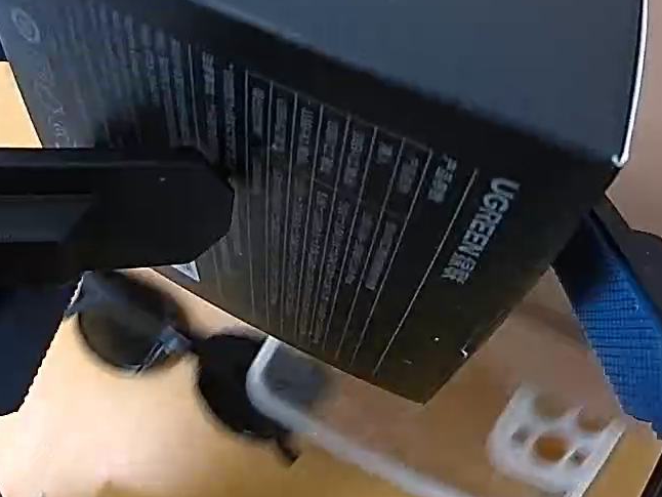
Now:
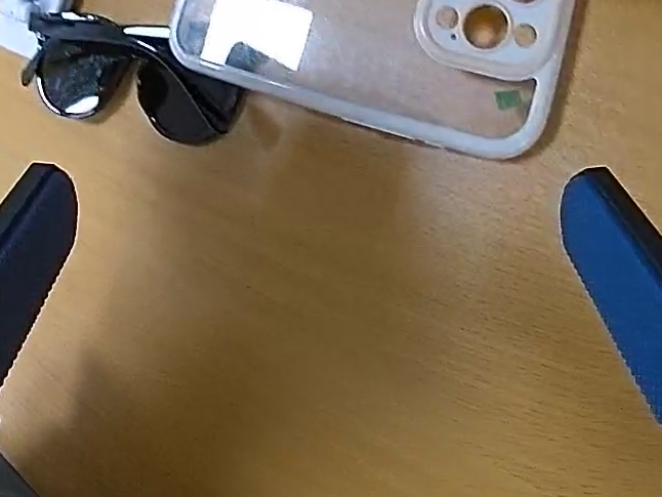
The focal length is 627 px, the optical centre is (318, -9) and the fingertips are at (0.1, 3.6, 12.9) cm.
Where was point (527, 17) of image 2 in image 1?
[581, 448]
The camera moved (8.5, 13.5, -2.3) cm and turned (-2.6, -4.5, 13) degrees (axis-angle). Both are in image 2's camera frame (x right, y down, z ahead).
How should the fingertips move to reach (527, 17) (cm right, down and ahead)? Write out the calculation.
Same point in image 1: (581, 448)
Lens distortion: too large to triangulate
Depth: about 20.1 cm
Right of the camera: about 7.0 cm
Down from the camera: about 0.9 cm
Offset = (right, down, depth) - fingertips = (7.0, 0.9, 20.1) - (0.1, 3.6, 12.9) = (6.9, -2.7, 7.2) cm
Would closing now pinch that exact spot? no
